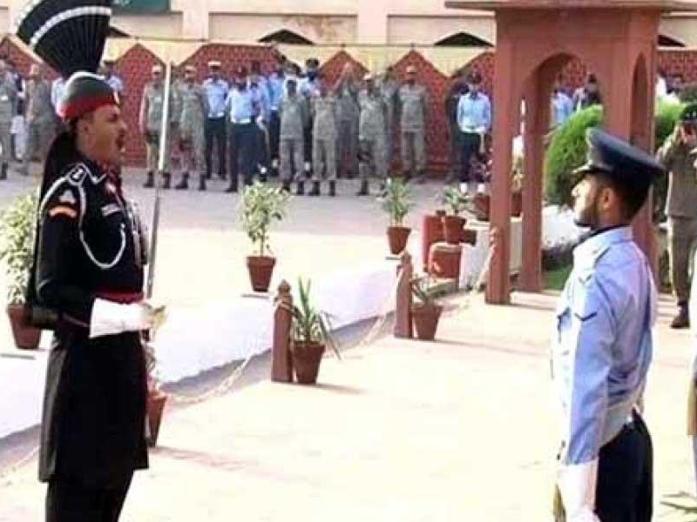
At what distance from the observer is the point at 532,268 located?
1583cm

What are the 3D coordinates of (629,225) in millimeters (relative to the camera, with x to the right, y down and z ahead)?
(758, -95, 4932)

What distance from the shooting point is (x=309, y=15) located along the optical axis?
1412 inches

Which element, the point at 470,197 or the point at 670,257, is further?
the point at 470,197

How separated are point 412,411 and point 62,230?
16.8 ft

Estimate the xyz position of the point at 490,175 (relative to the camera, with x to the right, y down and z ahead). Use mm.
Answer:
(1214, -732, 15589)

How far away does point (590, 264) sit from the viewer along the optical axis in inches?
192

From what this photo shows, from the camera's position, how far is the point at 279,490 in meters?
8.32

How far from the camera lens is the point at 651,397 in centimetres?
1105

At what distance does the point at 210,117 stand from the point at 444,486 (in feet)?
65.3

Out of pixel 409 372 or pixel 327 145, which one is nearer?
pixel 409 372

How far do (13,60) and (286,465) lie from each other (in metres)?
23.3

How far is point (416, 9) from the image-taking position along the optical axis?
35.3 m

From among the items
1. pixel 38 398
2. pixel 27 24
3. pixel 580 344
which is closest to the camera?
pixel 580 344

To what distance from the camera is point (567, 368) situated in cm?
488

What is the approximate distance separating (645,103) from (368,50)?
15285 mm

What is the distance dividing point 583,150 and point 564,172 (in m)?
0.31

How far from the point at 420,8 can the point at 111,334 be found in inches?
1195

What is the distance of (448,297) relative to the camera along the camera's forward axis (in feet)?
50.2

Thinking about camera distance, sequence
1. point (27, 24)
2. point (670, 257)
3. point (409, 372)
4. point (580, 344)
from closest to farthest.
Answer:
point (580, 344) < point (27, 24) < point (409, 372) < point (670, 257)

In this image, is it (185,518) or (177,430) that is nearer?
(185,518)

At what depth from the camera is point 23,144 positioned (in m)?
28.6

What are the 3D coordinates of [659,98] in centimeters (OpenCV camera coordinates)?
(366, -192, 2157)
